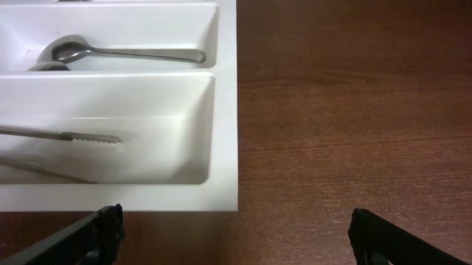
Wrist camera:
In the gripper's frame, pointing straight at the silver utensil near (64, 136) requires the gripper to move down.
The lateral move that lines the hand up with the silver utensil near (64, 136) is 16.2 cm left.
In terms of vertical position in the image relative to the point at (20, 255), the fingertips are further up.
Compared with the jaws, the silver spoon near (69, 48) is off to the left.
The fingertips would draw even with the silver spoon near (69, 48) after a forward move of 20.5 cm.
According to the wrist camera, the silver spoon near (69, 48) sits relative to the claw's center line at 4.6 cm up.
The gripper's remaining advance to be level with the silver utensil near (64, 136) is 13.0 cm.
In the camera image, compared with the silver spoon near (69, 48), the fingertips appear lower.
